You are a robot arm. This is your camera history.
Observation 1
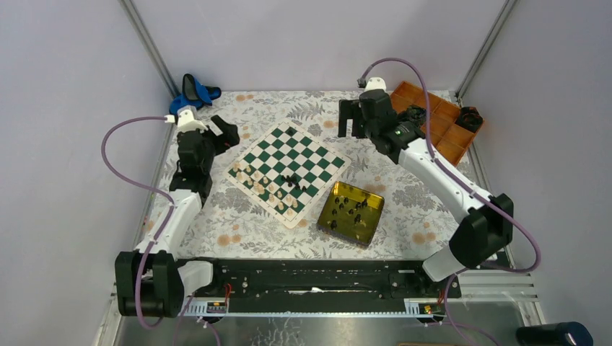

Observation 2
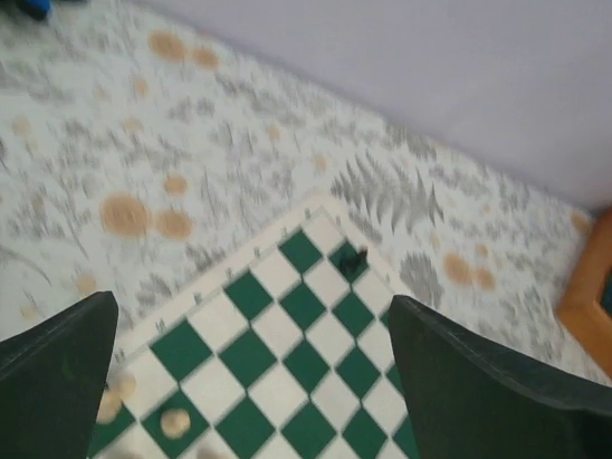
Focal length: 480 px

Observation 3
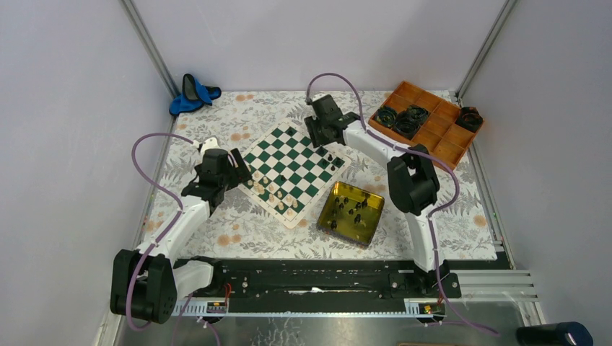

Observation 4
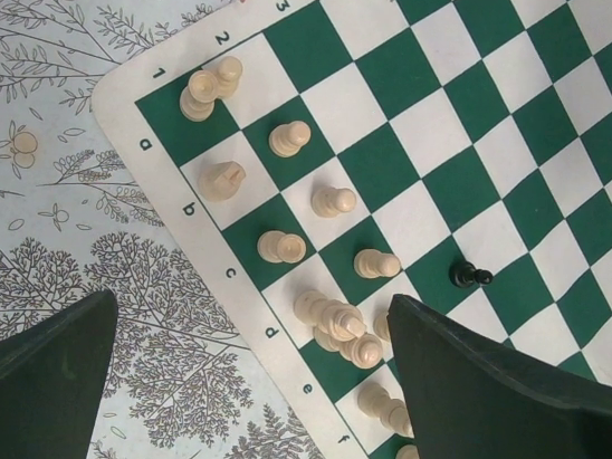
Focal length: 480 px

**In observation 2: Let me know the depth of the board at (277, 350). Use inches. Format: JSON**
{"value_in": 15.1}

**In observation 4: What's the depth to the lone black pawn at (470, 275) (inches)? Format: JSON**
{"value_in": 11.0}

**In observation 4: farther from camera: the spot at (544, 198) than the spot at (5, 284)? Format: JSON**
{"value": true}

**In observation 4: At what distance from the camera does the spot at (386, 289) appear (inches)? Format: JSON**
{"value_in": 10.6}

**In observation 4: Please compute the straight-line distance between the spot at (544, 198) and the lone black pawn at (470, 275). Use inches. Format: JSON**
{"value_in": 2.9}

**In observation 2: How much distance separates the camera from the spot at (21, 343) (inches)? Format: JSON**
{"value_in": 3.7}

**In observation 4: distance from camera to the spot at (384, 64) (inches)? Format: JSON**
{"value_in": 10.6}

